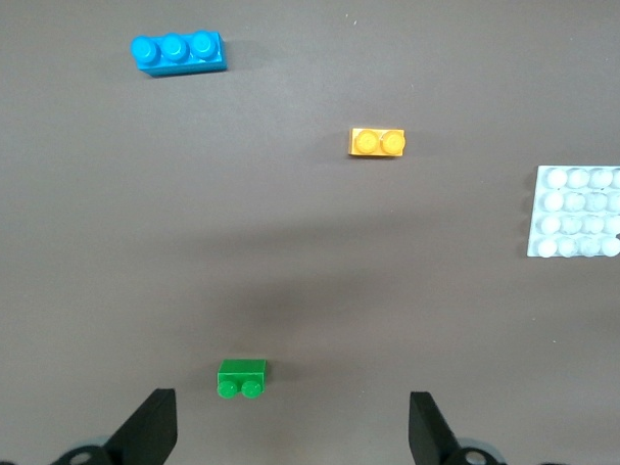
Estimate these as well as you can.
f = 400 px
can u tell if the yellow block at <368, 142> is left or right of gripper right
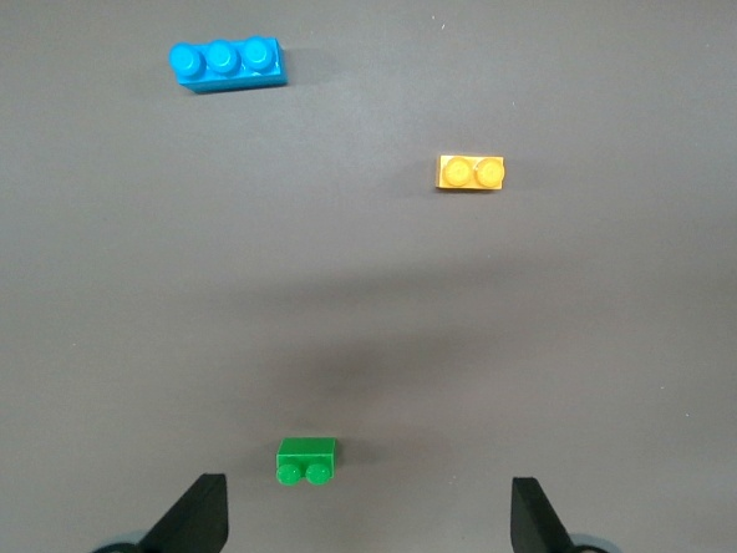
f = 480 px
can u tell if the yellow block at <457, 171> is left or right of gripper right
